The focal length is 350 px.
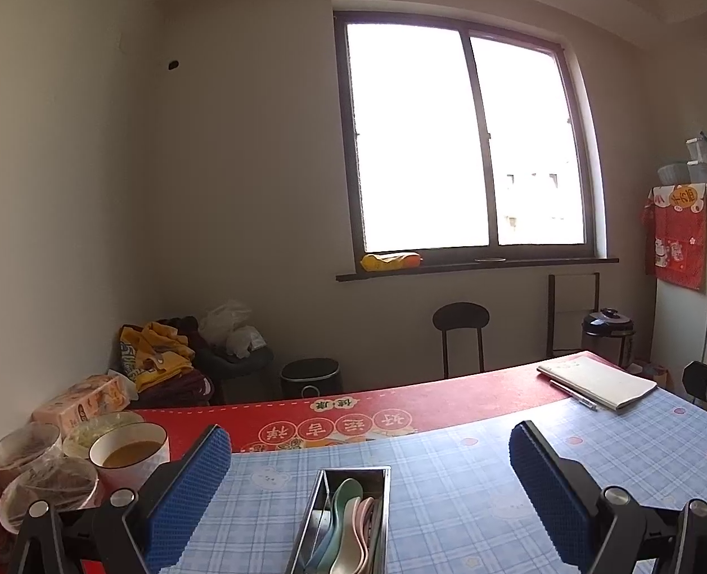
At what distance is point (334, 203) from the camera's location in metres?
1.415

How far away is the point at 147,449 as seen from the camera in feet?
1.514

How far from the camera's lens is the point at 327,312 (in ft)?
4.728

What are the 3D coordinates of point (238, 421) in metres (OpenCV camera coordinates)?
(-0.241, 0.271, 0.649)

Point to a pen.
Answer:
(575,394)

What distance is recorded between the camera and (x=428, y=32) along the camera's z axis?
1478 mm

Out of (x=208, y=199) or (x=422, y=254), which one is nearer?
(x=208, y=199)

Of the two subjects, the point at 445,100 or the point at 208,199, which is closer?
the point at 208,199

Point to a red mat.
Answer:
[370, 419]

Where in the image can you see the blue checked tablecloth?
[455,559]

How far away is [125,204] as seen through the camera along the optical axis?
1068 millimetres

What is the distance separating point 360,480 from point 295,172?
1.252 m

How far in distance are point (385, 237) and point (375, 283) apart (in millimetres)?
259

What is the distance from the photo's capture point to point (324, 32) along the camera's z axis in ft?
4.343

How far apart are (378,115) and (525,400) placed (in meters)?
1.411

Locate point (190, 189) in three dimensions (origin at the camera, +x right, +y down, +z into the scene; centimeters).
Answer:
(-69.6, -43.4, 133.7)

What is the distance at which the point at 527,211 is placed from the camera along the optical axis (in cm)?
164.5

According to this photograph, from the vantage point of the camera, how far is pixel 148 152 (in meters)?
1.240

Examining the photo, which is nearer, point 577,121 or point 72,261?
point 72,261

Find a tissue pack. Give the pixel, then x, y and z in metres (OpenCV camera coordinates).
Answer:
[84,402], at (-0.614, 0.236, 0.574)

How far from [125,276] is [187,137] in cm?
67.7
